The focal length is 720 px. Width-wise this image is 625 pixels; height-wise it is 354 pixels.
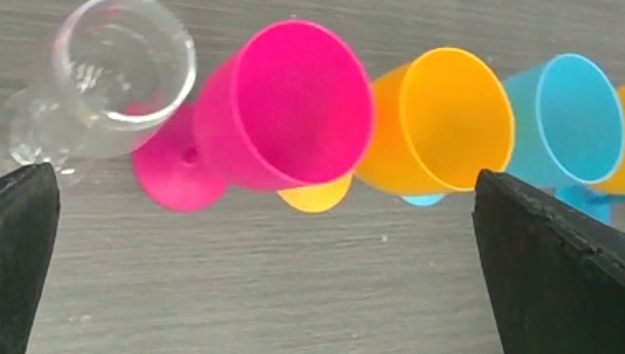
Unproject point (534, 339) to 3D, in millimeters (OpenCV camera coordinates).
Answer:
(36, 26, 122)

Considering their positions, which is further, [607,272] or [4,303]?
[4,303]

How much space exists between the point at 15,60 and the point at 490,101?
299mm

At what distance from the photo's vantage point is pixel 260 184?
36.7cm

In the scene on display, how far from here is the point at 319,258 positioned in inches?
21.36

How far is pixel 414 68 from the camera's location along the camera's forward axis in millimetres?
407

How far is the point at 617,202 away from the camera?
0.720 meters

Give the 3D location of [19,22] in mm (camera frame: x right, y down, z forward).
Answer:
(-192, -101, 448)

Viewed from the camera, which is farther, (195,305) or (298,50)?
(195,305)

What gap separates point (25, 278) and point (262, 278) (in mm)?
387

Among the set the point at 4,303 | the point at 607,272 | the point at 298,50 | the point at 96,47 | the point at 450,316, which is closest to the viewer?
the point at 607,272

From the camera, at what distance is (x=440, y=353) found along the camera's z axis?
0.588 m

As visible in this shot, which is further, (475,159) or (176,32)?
(475,159)

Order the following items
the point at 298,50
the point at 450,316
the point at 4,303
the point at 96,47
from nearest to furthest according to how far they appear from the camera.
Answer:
the point at 4,303 → the point at 96,47 → the point at 298,50 → the point at 450,316

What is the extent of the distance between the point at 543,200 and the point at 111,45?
225mm

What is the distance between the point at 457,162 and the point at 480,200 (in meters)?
0.299

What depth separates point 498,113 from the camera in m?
0.433

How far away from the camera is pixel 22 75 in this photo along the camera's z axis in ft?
1.460

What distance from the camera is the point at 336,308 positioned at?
543 millimetres

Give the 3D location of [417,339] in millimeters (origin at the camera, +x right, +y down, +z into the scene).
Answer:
(81, 125, 579)

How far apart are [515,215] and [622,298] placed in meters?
0.039

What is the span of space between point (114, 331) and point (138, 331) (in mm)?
15

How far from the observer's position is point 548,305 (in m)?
0.115
